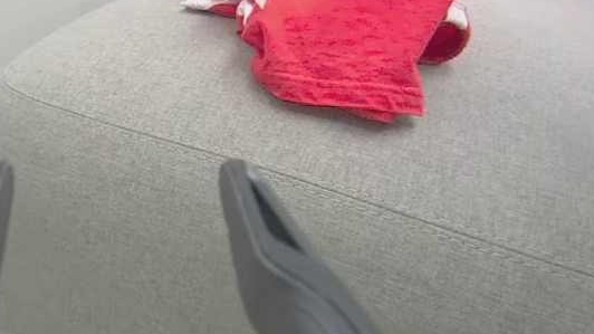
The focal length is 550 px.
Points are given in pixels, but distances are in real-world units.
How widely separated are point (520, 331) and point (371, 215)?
86 millimetres

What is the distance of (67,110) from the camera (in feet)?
1.139

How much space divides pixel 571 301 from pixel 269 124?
0.563 feet

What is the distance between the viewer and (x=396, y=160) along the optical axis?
333 millimetres

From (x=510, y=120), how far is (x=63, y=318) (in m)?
0.329

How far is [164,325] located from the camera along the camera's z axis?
0.357 metres

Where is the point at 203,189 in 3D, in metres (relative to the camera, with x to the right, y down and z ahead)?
(-0.054, 0.013, 0.325)

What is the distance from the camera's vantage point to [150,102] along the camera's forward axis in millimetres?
350

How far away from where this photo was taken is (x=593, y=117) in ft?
1.310

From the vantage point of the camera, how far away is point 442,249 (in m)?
0.312

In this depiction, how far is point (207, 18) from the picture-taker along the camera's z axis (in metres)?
0.449

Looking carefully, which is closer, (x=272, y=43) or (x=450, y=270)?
(x=450, y=270)

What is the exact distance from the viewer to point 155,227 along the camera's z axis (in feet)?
1.090

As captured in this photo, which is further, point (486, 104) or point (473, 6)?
point (473, 6)

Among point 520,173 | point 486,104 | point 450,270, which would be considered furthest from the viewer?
point 486,104

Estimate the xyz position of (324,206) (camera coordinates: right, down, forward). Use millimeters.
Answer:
(13, 21, 318)

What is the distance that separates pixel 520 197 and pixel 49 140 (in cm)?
27.7

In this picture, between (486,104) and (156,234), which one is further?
(486,104)

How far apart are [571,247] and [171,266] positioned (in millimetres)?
208

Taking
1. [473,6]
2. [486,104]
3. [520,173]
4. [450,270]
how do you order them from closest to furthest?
[450,270] → [520,173] → [486,104] → [473,6]

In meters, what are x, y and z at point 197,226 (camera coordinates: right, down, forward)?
(-0.059, 0.036, 0.327)

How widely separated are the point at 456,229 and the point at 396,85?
0.086 m

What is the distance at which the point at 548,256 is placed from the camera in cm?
31.2
